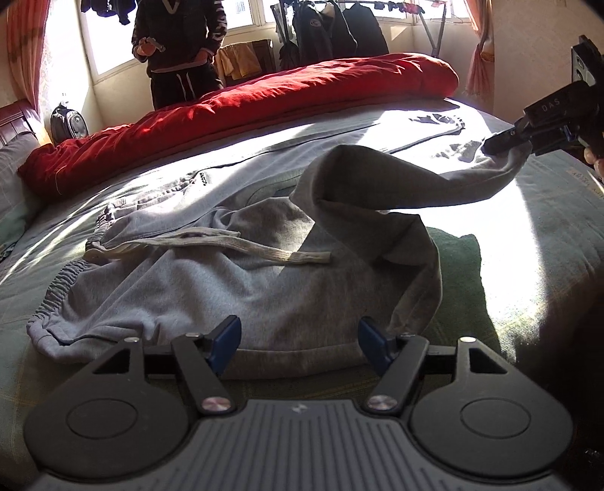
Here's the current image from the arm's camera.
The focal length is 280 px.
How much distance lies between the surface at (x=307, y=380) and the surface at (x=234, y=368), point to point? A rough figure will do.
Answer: It comes to 5 cm.
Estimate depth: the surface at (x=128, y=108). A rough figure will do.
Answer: Estimated at 187 cm.
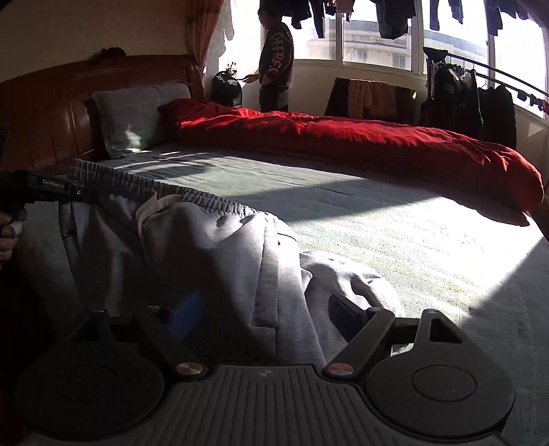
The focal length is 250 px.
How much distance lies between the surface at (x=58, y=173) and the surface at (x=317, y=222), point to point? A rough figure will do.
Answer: It comes to 117 cm.
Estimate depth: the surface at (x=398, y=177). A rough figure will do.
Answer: Estimated at 72 cm.
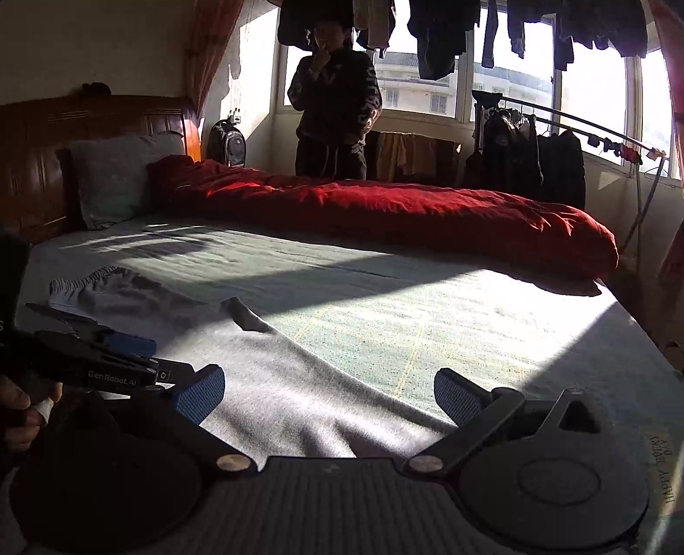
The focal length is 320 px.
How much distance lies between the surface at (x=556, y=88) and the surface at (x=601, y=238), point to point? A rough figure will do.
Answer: It comes to 193 cm.
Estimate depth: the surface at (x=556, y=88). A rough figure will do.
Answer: Estimated at 181 cm.
